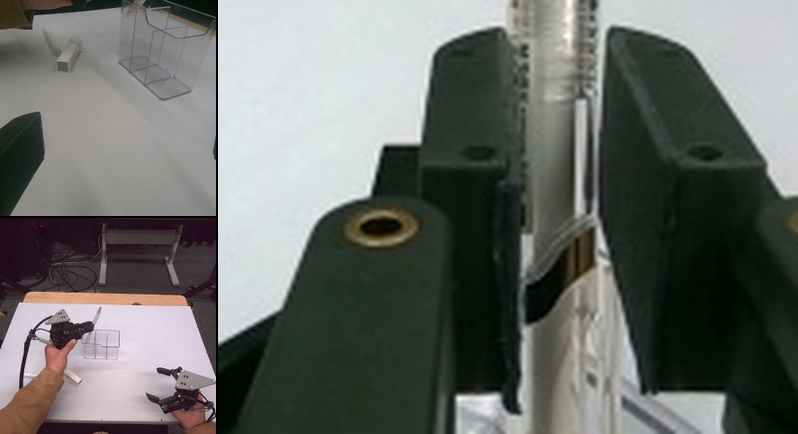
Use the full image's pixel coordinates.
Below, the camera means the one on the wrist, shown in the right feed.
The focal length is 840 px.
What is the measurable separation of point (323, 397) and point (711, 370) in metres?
0.045

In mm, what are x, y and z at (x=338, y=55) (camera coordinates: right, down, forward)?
(-73, -70, 355)

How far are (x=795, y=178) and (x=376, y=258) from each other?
1.020 feet

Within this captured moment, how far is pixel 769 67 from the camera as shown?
419mm

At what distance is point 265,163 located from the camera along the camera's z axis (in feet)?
0.979

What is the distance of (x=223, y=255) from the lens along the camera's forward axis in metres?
0.265

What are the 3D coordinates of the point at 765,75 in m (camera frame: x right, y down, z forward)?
(0.129, -0.072, 0.414)

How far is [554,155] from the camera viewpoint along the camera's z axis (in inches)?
3.91

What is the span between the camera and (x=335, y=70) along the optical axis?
347mm

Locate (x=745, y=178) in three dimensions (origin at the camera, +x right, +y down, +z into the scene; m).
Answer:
(0.023, -0.004, 0.081)

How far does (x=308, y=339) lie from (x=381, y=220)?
0.017 m

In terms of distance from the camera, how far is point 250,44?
348mm

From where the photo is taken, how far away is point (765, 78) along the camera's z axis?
410mm

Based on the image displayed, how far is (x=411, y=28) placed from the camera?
1.253 ft

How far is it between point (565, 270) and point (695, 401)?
175mm

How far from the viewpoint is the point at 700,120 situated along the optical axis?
3.48 inches
